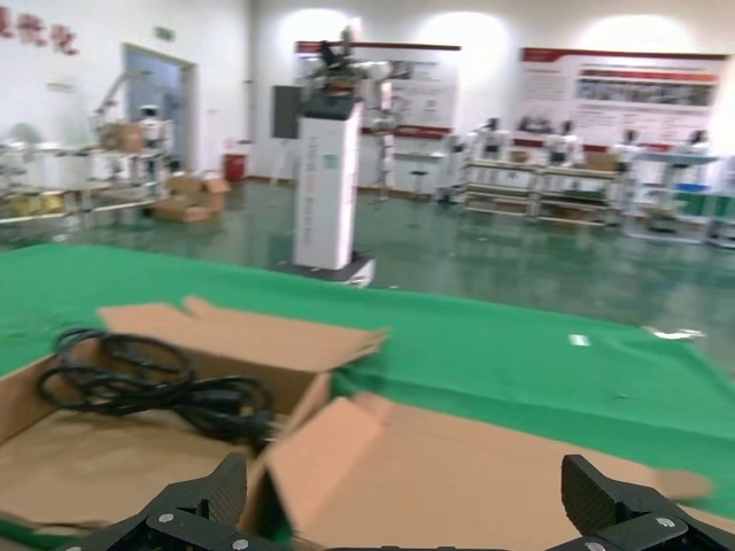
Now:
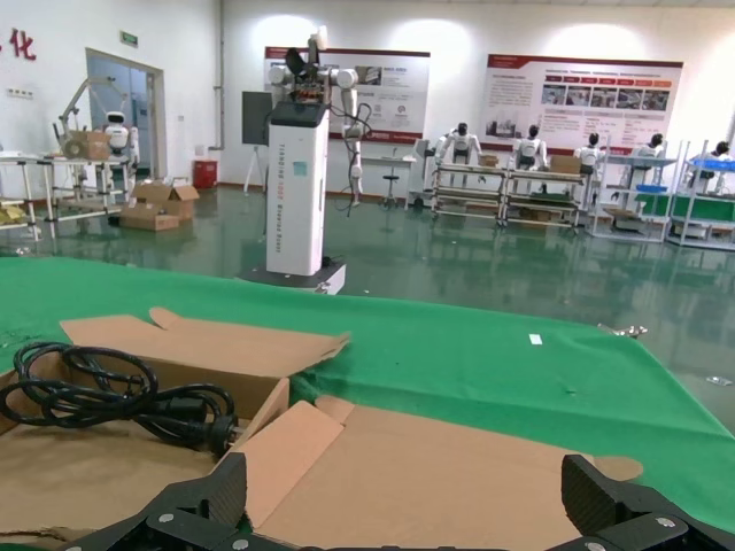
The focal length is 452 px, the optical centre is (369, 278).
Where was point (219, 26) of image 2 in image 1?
[252, 21]
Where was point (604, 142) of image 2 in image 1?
[641, 139]
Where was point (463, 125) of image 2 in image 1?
[493, 120]
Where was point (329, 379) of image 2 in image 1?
[364, 375]
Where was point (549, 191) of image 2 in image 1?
[581, 188]
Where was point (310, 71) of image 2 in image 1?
[342, 64]
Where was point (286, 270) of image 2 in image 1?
[315, 263]
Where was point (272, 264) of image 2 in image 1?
[301, 257]
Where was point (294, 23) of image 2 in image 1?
[325, 17]
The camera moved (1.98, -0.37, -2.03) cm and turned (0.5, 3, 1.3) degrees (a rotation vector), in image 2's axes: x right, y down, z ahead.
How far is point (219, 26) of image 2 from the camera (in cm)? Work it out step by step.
In image 1: (252, 21)
Lens distortion: small
Corrected for the turn = (252, 21) rotated by (-0.5, -3, -1.3) degrees = (221, 25)
Parallax in x = 221 - 219 = 2 px, too small to triangulate
Depth: about 668.4 cm
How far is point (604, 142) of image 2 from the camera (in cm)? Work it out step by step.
In image 1: (641, 139)
Lens distortion: small
Corrected for the turn = (641, 139) rotated by (-0.5, -3, -1.3) degrees = (606, 142)
Parallax in x = 606 - 604 = 2 px, too small to triangulate
Depth: about 600.2 cm
